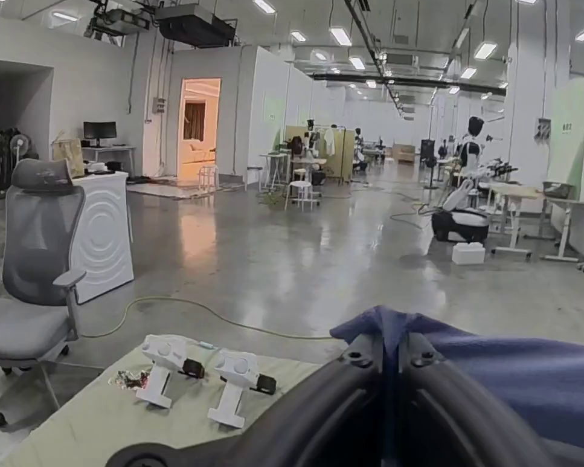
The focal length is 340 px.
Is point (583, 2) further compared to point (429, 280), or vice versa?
point (583, 2)

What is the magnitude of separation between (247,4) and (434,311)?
7256mm

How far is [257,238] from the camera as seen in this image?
157.07 inches

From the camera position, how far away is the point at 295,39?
6745 mm

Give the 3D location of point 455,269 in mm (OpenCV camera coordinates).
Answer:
(1533, 380, 3017)

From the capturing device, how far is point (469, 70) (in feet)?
19.744

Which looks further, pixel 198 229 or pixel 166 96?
pixel 166 96

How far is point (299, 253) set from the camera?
3.574m

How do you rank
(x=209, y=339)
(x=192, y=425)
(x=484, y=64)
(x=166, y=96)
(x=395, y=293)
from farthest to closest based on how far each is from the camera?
(x=166, y=96)
(x=484, y=64)
(x=395, y=293)
(x=209, y=339)
(x=192, y=425)

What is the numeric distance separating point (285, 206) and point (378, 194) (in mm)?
2088

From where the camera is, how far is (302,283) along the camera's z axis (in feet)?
9.368

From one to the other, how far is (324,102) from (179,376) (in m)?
6.926

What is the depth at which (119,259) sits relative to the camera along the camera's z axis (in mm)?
2457

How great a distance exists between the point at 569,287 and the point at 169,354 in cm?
311.4

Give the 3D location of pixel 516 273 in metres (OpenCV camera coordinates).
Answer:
(2.131, 0.451, 2.817)

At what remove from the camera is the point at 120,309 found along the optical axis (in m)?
2.214

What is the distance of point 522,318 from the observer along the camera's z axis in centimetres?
202.1

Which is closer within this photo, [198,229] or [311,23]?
[198,229]

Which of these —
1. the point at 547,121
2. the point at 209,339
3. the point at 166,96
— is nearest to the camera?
the point at 209,339

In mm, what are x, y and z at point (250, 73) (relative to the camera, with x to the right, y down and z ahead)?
(-984, -3173, 6519)

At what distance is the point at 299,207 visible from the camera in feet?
18.260

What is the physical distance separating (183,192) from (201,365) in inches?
219.53

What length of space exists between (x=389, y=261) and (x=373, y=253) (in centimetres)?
28.3
